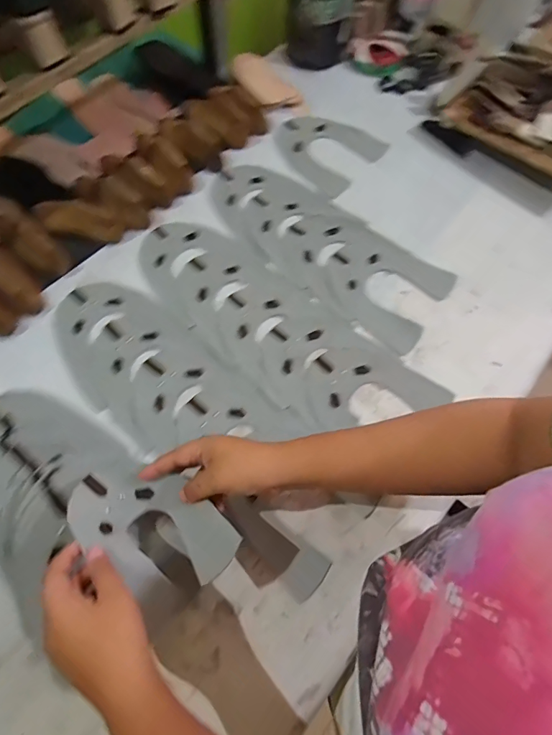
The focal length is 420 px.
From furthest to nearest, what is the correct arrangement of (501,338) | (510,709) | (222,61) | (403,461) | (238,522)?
1. (222,61)
2. (501,338)
3. (238,522)
4. (403,461)
5. (510,709)

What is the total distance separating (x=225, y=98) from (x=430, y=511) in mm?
662

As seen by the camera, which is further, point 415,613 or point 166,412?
point 166,412

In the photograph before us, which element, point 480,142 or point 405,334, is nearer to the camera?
point 405,334

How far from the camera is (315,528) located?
465 mm

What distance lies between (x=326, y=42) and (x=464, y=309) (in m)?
0.56

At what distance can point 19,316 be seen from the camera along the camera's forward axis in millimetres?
554

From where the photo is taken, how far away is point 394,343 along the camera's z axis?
55.8 centimetres

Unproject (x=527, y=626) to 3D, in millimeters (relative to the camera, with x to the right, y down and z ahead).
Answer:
(105, 108, 175)

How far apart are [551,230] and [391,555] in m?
0.57

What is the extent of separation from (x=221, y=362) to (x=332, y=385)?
0.474 ft

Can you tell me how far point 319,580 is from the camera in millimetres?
447

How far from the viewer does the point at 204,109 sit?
2.190 feet

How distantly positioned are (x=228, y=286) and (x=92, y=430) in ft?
0.85

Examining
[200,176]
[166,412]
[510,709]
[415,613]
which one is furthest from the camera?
[200,176]

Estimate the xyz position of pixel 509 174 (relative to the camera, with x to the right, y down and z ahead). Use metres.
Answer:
(0.379, -0.315, 0.683)

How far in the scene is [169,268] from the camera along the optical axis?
1.958ft

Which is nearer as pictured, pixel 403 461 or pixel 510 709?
pixel 510 709

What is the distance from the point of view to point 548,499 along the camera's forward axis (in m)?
0.21

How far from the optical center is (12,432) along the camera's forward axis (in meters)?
0.47

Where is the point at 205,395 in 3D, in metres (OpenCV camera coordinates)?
(-0.087, 0.034, 0.523)

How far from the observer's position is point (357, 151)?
699mm

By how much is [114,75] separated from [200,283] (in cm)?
68.4
